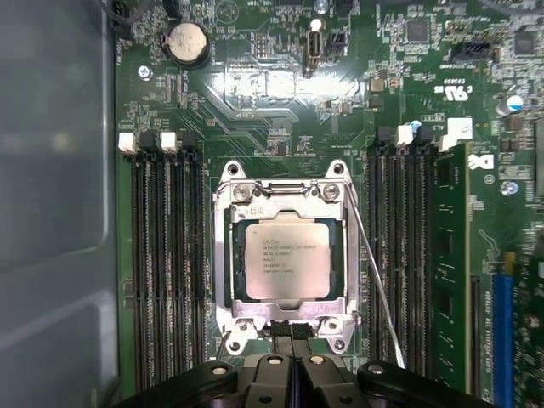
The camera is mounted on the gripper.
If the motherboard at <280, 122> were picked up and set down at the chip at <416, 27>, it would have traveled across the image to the right.
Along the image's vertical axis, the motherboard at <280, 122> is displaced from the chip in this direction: down.
